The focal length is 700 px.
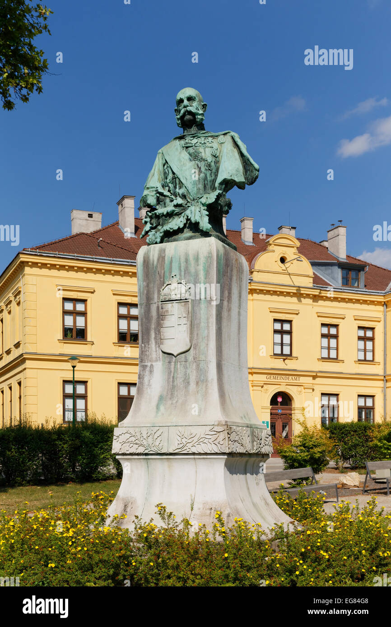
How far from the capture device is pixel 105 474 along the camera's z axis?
1980 centimetres

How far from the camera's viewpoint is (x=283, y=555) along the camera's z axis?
5246mm

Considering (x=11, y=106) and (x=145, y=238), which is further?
(x=145, y=238)

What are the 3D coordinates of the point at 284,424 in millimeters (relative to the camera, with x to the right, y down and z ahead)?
(4568, 5701, 35781)

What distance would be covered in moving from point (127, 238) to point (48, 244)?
16.8ft

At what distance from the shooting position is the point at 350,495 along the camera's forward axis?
1655cm

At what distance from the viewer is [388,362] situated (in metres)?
39.2

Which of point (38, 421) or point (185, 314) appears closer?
point (185, 314)

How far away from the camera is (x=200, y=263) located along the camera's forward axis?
656 cm

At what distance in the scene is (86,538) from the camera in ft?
17.4

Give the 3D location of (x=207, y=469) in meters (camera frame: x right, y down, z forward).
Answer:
(0.10, 1.36, 6.08)

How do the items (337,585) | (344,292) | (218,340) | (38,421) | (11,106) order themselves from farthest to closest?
(344,292), (38,421), (11,106), (218,340), (337,585)

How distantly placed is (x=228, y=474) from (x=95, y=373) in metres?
26.0

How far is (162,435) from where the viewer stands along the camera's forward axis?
6.25 metres

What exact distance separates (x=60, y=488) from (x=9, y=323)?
1752 cm

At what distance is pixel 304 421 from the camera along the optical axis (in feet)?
63.4

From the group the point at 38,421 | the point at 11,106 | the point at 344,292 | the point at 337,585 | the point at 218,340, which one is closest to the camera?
the point at 337,585

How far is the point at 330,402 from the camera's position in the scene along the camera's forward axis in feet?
123

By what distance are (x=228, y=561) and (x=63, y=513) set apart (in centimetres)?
199

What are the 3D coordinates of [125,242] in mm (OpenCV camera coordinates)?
(-3473, -3563, 34781)

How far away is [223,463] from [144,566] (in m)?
1.32

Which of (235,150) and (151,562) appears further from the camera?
(235,150)

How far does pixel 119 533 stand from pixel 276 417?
30.5 meters
